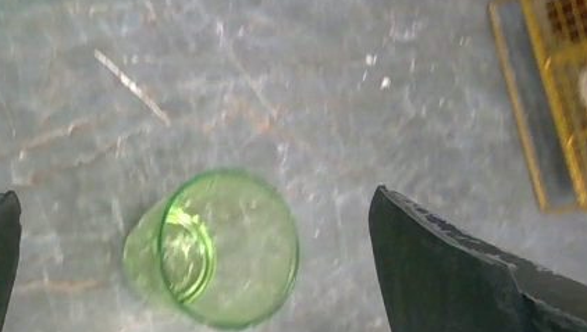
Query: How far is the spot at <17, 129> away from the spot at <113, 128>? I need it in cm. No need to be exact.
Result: 6 cm
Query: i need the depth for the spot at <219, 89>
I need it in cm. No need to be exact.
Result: 44 cm
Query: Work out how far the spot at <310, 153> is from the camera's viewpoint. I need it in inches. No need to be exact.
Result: 19 in
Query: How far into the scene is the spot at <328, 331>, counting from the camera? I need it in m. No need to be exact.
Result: 0.45 m
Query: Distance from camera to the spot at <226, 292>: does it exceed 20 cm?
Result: yes
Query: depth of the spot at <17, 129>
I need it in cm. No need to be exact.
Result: 35 cm
